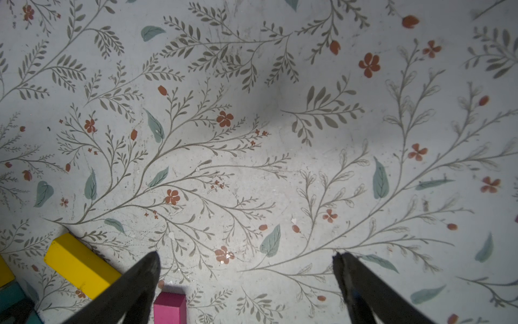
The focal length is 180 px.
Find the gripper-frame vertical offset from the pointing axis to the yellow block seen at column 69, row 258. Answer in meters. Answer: You'd move 0.080 meters down.
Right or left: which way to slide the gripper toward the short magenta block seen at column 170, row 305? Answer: From what I can see, left.
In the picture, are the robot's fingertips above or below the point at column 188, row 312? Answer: In the picture, the robot's fingertips are above the point at column 188, row 312.
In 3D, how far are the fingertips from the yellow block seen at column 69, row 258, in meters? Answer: 0.212 meters away.
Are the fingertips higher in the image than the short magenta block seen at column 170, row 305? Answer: Yes.
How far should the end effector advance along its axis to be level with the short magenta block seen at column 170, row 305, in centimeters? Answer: About 3.8 centimeters along the axis.
